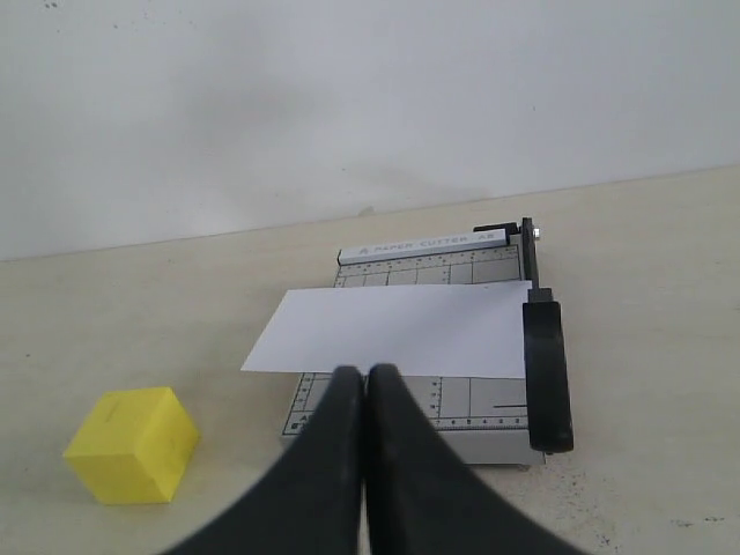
Input: Planning a pinch grasp on the yellow cube at 130,451: how wide is it (inches)?
Output: About 3.3 inches.
